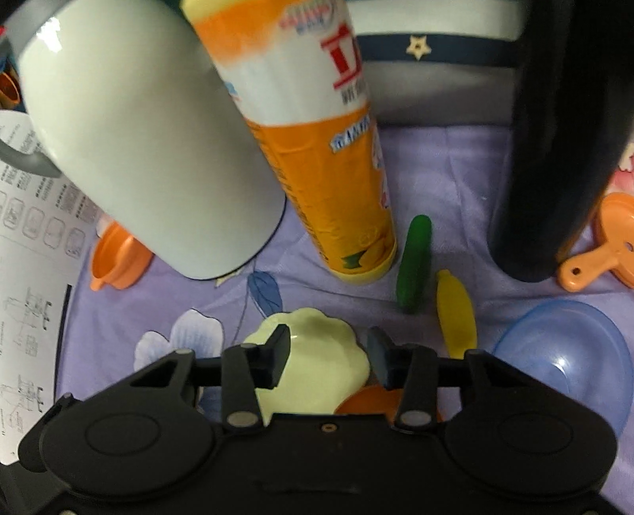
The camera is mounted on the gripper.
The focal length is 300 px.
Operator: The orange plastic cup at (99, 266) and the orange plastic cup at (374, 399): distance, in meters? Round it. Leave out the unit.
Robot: 0.35
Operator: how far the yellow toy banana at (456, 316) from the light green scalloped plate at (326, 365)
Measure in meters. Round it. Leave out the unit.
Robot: 0.09
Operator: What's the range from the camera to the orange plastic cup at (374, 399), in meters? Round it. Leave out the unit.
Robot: 0.14
